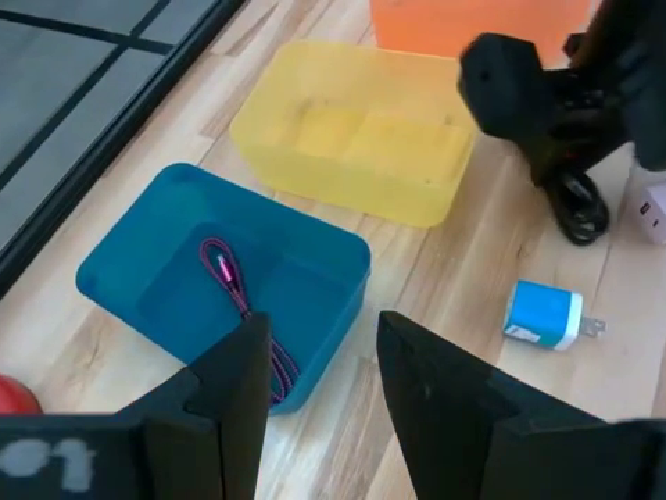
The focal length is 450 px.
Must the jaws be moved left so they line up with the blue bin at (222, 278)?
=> Yes
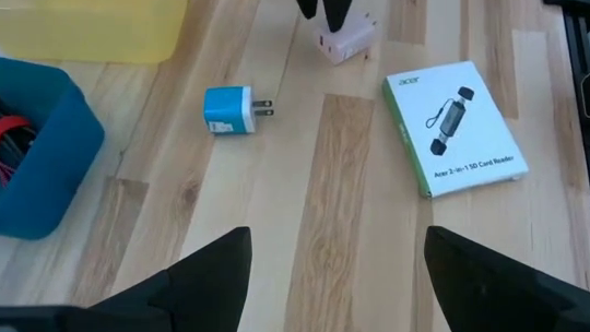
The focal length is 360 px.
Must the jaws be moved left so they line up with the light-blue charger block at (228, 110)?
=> Yes
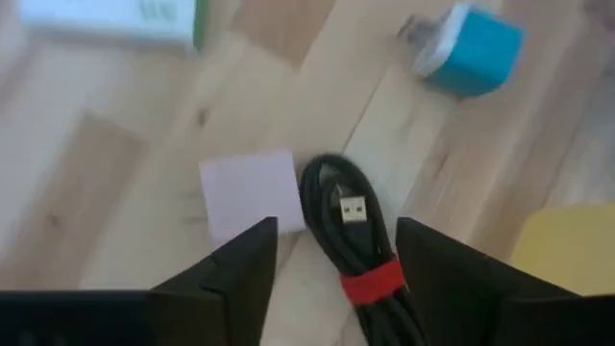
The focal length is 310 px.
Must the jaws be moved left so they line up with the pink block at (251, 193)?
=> Yes
